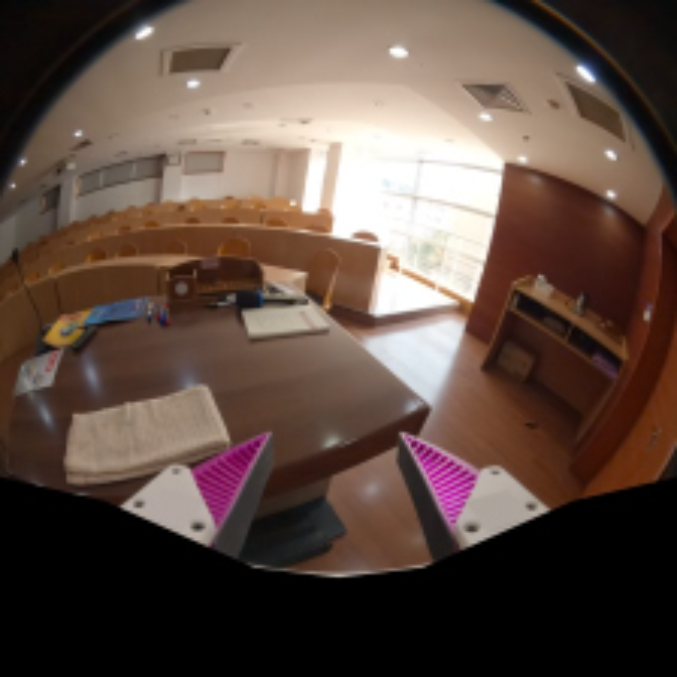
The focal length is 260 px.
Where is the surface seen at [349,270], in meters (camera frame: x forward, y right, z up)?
(2.934, 0.115, 0.760)

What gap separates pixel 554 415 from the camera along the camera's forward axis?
2.075 m

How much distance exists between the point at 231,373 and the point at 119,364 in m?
0.342

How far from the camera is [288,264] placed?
305.7 cm

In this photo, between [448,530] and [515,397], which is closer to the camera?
[448,530]

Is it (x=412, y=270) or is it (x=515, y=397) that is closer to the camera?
(x=515, y=397)

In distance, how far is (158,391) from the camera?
0.486 meters

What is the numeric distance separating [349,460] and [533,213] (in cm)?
358.8

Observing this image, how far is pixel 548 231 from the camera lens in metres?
2.273

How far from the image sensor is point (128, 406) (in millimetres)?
396

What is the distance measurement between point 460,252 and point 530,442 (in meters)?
3.481

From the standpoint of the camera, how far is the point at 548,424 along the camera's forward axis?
76.60 inches

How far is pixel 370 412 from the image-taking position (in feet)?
1.823

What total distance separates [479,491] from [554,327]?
3.169 metres

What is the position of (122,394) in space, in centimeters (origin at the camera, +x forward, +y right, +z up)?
(44.1, -50.0, -13.1)

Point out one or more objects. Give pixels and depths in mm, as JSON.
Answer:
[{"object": "counter", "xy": [303, 388], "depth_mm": 593}]

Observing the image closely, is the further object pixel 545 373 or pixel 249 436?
pixel 545 373

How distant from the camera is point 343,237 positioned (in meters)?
2.774
